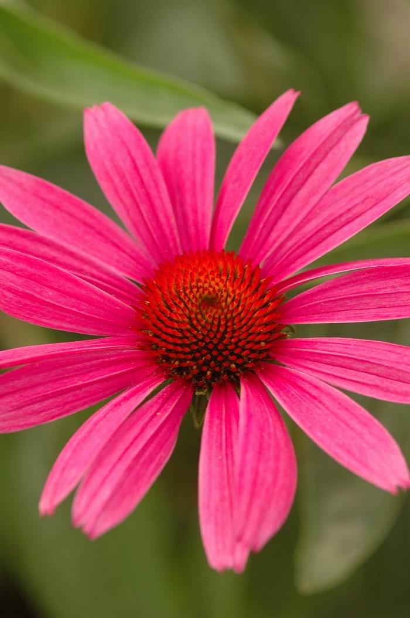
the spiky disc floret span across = 2.9 cm
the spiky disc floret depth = 22.0 cm
